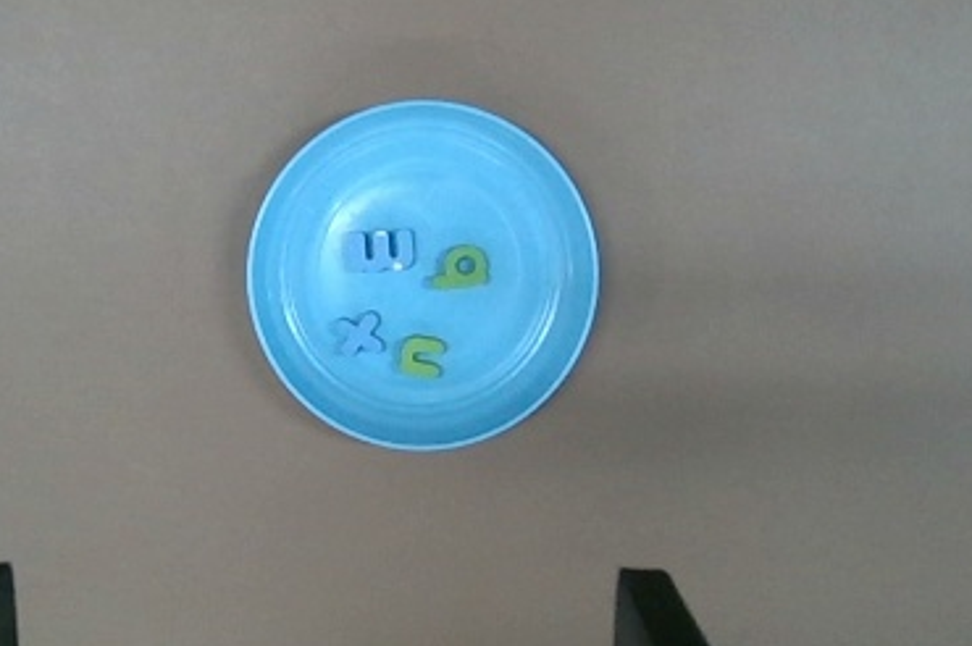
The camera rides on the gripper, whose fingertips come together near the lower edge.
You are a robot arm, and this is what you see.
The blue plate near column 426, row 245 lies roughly 44 centimetres from the fingertips.
